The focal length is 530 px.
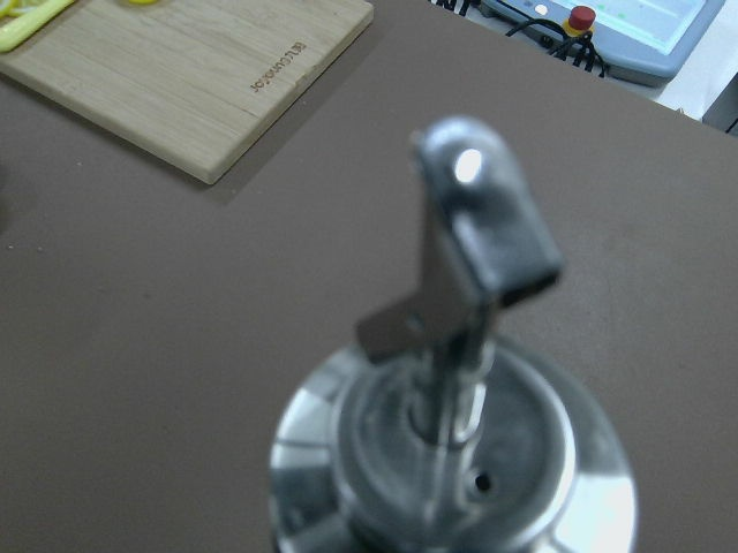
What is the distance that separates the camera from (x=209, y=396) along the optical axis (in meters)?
0.32

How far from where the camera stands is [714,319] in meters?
0.37

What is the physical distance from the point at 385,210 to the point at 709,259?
9.47 inches

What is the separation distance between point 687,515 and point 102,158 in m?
0.46

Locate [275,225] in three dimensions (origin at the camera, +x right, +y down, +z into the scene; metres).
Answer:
(-0.068, -0.036, 0.382)

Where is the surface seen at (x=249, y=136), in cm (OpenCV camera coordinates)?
(-9.2, -10.5, 40.5)

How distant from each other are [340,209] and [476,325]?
0.996 ft

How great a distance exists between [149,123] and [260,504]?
0.934ft

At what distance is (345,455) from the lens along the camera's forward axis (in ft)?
0.45

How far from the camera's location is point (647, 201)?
414 millimetres

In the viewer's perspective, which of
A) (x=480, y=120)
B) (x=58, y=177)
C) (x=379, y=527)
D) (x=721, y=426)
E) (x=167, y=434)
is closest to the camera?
(x=379, y=527)

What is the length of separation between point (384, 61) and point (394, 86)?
1.32 inches

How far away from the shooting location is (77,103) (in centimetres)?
41.1

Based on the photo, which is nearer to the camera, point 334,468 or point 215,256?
point 334,468

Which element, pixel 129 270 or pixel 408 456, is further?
pixel 129 270

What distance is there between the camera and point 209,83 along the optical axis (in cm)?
42.6

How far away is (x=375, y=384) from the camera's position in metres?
0.14

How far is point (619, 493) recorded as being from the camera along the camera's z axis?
13.8 centimetres

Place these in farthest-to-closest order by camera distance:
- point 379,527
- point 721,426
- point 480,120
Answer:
point 480,120, point 721,426, point 379,527

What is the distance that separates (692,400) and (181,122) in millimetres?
402

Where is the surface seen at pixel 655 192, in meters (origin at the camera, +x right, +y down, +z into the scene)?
(0.224, -0.064, 0.419)

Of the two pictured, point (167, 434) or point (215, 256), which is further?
point (215, 256)

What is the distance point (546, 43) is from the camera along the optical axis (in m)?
0.57
